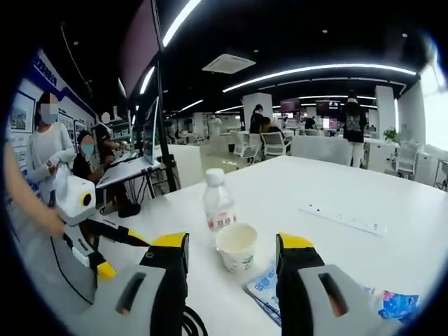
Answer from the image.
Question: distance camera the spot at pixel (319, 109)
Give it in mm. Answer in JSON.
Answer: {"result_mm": 2660}

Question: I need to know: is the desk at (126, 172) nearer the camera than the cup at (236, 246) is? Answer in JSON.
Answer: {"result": false}

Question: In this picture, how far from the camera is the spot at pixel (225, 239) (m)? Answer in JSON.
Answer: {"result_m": 0.226}

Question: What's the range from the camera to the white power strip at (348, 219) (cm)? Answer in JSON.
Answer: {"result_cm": 30.3}

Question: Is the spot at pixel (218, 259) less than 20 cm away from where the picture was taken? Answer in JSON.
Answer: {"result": false}

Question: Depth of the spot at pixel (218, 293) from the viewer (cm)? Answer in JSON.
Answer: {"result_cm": 18.5}

